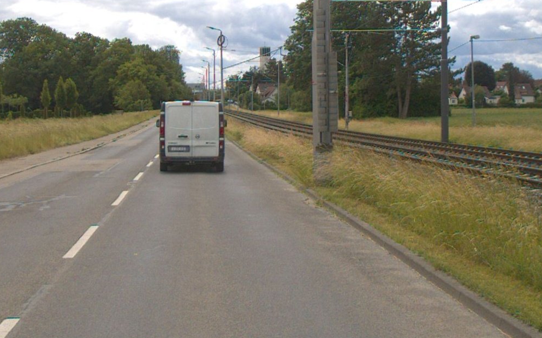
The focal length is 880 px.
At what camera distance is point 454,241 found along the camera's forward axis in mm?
9904

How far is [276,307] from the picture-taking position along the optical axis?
749 cm

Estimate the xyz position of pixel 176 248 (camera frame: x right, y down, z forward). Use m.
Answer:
(-1.15, 0.93, 10.73)

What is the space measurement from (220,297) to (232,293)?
19 centimetres

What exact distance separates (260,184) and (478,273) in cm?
1321

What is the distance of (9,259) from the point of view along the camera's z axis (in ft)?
32.7

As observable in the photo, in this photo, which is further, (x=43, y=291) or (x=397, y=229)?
(x=397, y=229)

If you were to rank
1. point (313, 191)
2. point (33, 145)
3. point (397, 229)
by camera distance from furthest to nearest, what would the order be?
point (33, 145)
point (313, 191)
point (397, 229)

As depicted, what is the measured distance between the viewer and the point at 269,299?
778 centimetres

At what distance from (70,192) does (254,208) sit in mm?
5139

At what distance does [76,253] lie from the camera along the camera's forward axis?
10.3m

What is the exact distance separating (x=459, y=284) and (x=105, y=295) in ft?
10.4

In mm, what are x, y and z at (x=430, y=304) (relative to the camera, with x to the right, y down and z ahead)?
(1343, 1089, 7625)

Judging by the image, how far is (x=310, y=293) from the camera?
26.9 ft

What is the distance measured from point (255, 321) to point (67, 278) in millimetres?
2521

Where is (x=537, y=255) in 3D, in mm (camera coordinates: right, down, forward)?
(2365, 731, 8068)

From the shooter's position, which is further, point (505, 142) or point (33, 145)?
point (505, 142)

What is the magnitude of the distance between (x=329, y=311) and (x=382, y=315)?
0.44 m

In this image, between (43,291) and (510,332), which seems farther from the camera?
(43,291)

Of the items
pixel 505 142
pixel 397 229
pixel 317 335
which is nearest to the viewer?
pixel 317 335

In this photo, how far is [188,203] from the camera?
16.5 m

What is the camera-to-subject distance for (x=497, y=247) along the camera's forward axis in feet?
28.9

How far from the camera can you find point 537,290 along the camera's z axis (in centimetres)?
743
